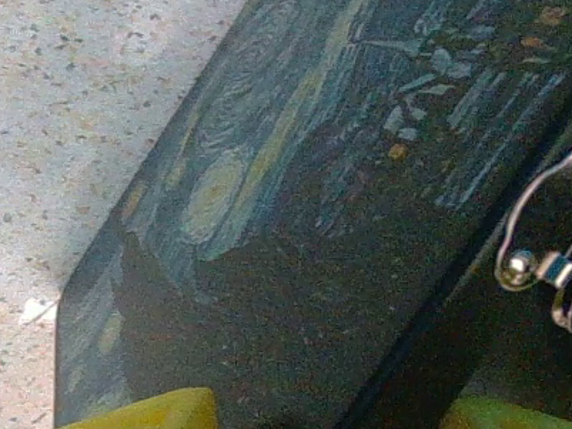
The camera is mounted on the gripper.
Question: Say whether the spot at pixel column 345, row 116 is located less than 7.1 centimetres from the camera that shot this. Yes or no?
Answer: No.

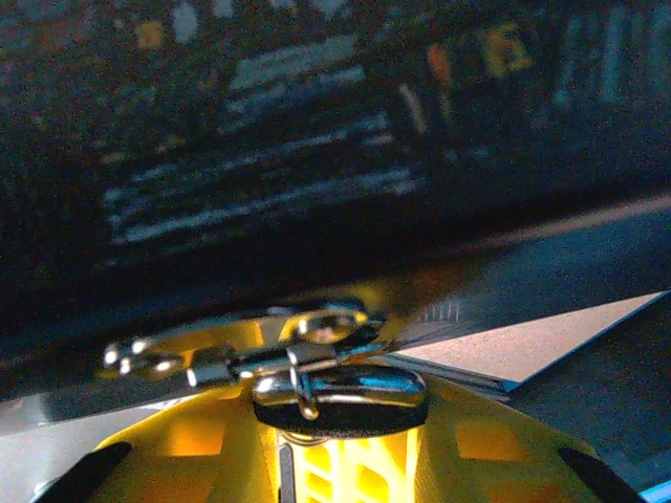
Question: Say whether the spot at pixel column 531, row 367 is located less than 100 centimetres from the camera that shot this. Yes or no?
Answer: Yes.

